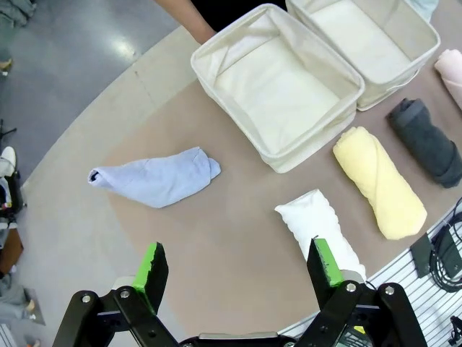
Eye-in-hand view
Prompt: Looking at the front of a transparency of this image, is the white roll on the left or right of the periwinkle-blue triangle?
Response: right

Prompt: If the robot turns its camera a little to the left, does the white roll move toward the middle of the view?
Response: no

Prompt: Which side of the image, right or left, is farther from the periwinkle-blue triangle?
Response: right

